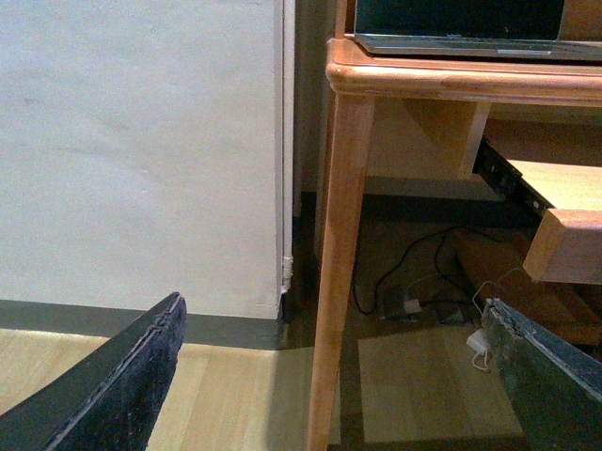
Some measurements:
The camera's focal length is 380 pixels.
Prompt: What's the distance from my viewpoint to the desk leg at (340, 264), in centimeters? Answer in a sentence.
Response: The range from the camera to the desk leg at (340, 264) is 46.0cm.

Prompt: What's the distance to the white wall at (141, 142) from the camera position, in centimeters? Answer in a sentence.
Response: The camera sees the white wall at (141, 142) at a depth of 70.0cm.

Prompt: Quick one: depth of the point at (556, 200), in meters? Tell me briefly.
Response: The point at (556, 200) lies at roughly 0.285m from the camera.

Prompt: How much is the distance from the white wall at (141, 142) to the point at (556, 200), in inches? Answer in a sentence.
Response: The direct distance between the white wall at (141, 142) and the point at (556, 200) works out to 26.0in.

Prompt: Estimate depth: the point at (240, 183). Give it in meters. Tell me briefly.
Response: Measured from the camera, the point at (240, 183) is 0.743m away.

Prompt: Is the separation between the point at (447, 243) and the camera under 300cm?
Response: yep

